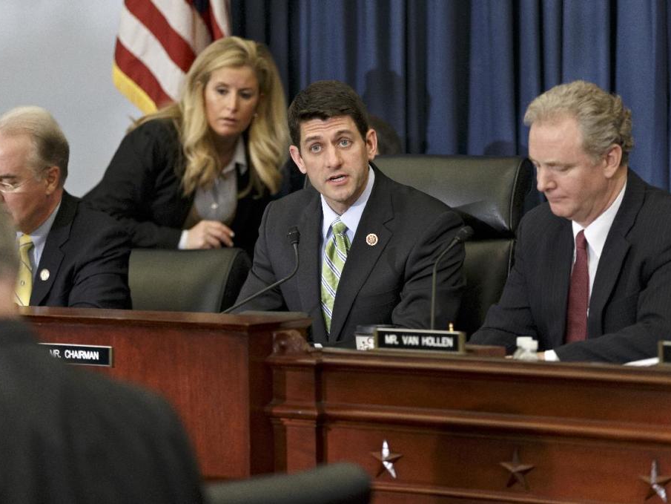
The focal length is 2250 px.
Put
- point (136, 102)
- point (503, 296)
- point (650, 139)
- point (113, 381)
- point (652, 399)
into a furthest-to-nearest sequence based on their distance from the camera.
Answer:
point (136, 102)
point (650, 139)
point (503, 296)
point (652, 399)
point (113, 381)

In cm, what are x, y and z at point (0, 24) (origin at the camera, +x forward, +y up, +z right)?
(1021, 103, -152)

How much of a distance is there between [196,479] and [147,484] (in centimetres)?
12

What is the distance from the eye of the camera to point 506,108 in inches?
332

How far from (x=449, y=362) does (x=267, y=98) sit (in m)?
4.93

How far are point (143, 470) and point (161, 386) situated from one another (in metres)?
2.01

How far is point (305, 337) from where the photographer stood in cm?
448

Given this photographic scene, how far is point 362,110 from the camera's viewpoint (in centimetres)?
662

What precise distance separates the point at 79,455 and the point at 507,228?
4.70 metres

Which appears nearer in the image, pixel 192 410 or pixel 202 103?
pixel 192 410

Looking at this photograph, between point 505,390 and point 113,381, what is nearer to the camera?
point 113,381

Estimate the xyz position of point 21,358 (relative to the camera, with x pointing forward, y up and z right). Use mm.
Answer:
(2332, -110, -325)

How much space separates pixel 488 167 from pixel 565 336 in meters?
1.28

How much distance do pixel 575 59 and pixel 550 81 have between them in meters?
0.13

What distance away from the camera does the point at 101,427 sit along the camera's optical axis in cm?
231

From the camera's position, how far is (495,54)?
8.44 meters

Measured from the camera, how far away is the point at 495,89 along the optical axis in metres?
8.50

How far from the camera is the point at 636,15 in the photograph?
7.97 meters

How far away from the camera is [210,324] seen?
13.8ft

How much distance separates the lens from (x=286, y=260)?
653cm

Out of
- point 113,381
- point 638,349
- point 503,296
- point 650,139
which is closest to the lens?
point 113,381

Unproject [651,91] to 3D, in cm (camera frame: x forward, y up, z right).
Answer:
(795, 57, 111)

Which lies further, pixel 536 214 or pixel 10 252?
pixel 536 214
